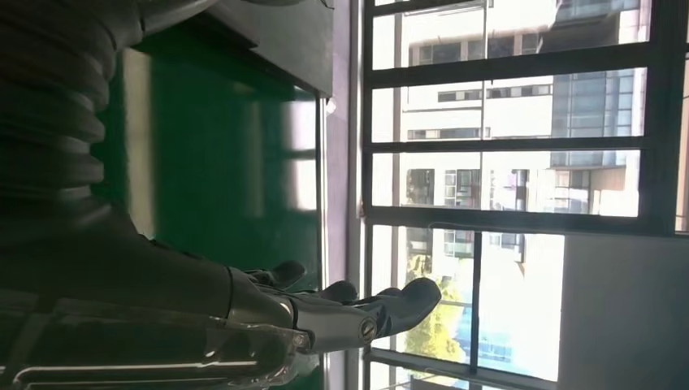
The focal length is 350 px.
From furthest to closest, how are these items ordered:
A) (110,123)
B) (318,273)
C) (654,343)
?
(654,343), (318,273), (110,123)

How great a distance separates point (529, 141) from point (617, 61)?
66.9 cm

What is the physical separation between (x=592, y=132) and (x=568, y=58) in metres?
0.504

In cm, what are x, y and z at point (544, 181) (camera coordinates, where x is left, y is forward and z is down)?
(-137.5, 237.5, -12.3)

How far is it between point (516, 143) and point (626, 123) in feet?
2.045

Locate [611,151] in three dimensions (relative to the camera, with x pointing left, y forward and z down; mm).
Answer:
(-1701, 2199, -305)

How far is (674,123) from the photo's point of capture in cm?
203.4

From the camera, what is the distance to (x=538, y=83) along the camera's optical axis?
2.370 meters

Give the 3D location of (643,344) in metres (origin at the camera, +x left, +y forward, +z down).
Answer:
(-1.712, 1.980, 0.832)

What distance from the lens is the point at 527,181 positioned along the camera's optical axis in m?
2.423

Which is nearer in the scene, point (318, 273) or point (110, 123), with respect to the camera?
point (110, 123)

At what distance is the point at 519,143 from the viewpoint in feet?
7.970

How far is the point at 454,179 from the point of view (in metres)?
2.640

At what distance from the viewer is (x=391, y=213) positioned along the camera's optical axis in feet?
9.184

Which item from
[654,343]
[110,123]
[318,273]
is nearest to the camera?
[110,123]

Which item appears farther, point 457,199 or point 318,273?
point 457,199

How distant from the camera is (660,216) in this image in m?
2.065

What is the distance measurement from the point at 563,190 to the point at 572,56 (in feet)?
2.866

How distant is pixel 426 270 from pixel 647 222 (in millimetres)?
1420

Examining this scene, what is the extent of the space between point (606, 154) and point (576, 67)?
599 mm

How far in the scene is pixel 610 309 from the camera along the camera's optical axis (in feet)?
6.731

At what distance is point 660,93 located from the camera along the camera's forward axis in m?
2.060
